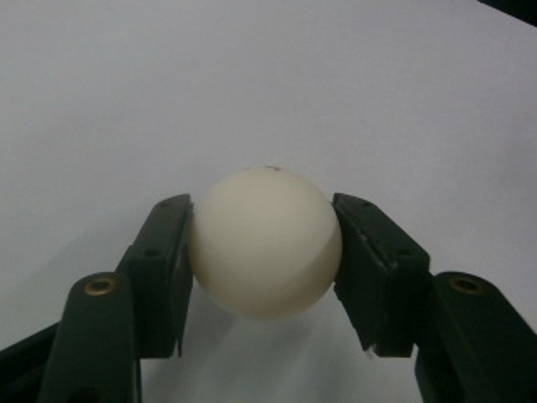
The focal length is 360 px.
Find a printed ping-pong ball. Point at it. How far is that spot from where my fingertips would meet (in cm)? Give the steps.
Where the fingertips would meet: at (259, 222), depth ≈ 11.2 cm
Printed ping-pong ball: at (264, 229), depth ≈ 6.7 cm
Ahead = object depth - fingertip depth = 6.7 - 11.2 = -4.5 cm
Right of the fingertips ≈ -0.3 cm
Down from the fingertips ≈ -0.1 cm
Distance = √(ahead² + right² + down²) = √((-4.5)² + (-0.3)² + (-0.1)²) = 4.5 cm
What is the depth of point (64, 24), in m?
0.189
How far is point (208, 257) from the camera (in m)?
0.078
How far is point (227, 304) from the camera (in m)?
0.082
